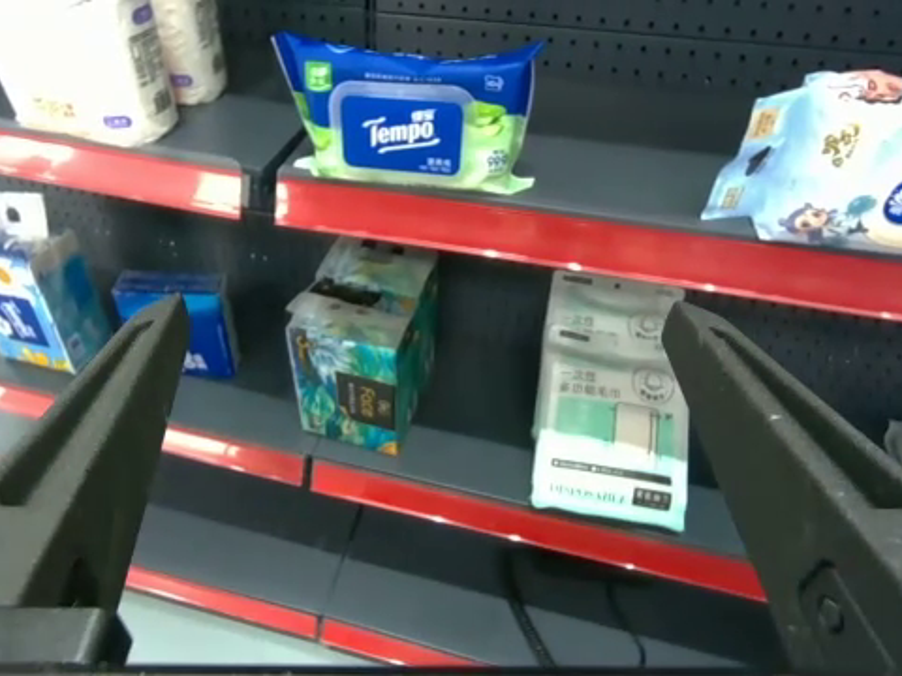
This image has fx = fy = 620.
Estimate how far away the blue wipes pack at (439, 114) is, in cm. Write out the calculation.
Actual size ≈ 17.8 cm
Opposite edges: (300, 108), (527, 118)
Size in the image = √((527 - 300)² + (118 - 108)²) = 227 px
Distance from the camera = focal length × actual size / size in the image = 620 × 17.8 / 227 = 48.6 cm
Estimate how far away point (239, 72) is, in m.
0.686
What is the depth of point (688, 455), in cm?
80.2
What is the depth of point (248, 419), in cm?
81.9
